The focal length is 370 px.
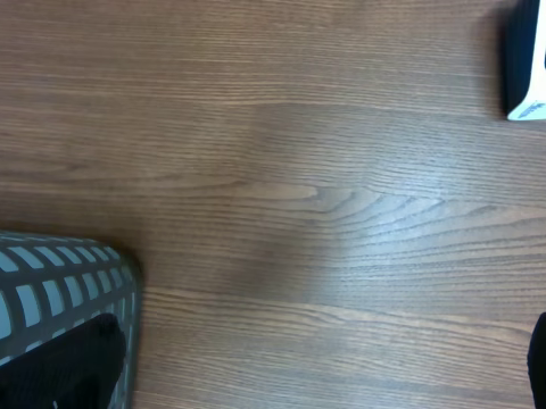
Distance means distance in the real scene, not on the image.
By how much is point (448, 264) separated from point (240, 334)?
0.230 m

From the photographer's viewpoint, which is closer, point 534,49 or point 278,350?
point 534,49

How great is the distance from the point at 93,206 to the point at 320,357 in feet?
0.955

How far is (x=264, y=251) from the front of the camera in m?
0.392

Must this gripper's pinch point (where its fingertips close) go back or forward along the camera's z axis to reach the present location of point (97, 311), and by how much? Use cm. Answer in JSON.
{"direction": "forward", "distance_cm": 19.1}

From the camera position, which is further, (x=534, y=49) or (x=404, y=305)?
(x=404, y=305)

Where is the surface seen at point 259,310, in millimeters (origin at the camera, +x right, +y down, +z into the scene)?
(-13, 112, 391)

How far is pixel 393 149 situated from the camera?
0.378 m

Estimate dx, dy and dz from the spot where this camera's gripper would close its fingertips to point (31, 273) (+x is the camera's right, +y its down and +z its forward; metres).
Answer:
(-0.148, 0.006, 0.132)

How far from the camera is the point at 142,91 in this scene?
412 mm

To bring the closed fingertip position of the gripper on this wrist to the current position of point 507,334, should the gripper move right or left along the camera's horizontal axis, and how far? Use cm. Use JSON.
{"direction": "right", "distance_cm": 5.2}

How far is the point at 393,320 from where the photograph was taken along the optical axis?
37.4cm

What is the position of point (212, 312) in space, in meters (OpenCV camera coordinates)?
(-0.064, 0.115, 0.397)

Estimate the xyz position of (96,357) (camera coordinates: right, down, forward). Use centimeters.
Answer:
(-3.8, 3.3, 8.3)

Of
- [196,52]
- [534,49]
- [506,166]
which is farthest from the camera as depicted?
[196,52]

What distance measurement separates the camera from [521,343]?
0.082 metres

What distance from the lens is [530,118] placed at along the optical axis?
0.353 metres

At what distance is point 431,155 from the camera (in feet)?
1.223

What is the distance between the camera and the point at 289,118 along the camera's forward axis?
39.2cm

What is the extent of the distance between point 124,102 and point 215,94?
10.0 cm

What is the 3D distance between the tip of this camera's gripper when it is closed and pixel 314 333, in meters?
0.308

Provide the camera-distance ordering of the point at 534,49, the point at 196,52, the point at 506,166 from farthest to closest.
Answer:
the point at 196,52 → the point at 506,166 → the point at 534,49

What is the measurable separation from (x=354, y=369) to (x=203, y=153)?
0.910 feet

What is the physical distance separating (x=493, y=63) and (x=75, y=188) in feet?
1.526

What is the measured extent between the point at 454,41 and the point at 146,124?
34.0cm

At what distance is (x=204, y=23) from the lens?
1.331ft

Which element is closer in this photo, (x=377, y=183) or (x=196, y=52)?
(x=377, y=183)
